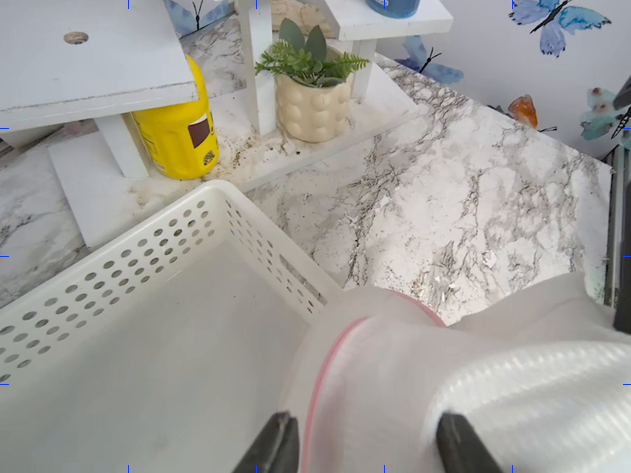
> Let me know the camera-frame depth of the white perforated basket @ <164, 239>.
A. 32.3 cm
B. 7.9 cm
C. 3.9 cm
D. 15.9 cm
A
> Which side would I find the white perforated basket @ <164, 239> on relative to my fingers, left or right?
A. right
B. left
B
